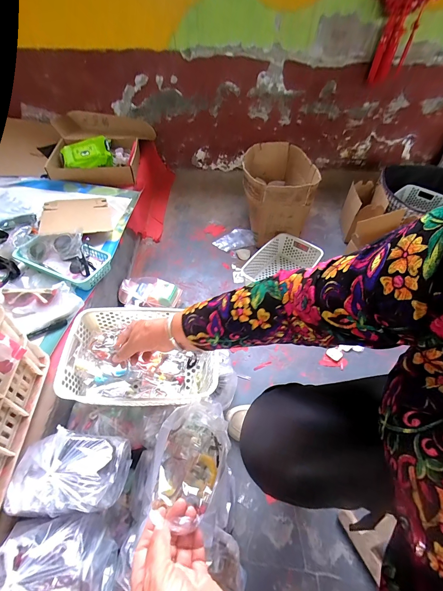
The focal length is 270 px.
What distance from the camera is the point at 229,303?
1.279 ft

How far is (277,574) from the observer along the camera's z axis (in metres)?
0.529

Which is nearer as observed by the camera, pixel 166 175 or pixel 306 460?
pixel 306 460

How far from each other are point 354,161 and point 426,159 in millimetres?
430

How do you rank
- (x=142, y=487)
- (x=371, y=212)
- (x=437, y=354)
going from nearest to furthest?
(x=437, y=354) < (x=142, y=487) < (x=371, y=212)

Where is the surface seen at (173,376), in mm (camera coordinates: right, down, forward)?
(-105, 177, 593)

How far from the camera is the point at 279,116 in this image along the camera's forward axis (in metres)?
1.420

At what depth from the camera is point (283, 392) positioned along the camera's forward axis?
13.63 inches

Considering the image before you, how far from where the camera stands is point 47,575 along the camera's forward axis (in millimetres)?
354

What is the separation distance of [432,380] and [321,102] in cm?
167.0

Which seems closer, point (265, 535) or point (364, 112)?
point (265, 535)

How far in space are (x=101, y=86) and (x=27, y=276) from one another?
1.125 meters

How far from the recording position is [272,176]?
4.524ft

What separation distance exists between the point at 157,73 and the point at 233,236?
2.921 ft

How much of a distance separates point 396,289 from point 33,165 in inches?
63.29

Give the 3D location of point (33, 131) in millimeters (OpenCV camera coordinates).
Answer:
(-845, -738, 1218)

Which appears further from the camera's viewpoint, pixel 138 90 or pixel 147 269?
pixel 138 90

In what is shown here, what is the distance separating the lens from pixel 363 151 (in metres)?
1.566

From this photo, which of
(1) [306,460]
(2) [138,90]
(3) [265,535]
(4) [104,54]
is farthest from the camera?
(2) [138,90]

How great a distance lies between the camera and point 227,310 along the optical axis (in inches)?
15.19

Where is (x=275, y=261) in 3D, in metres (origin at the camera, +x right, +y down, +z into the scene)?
(0.225, -0.140, 1.124)

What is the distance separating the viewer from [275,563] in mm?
540

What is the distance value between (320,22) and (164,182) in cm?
102.8
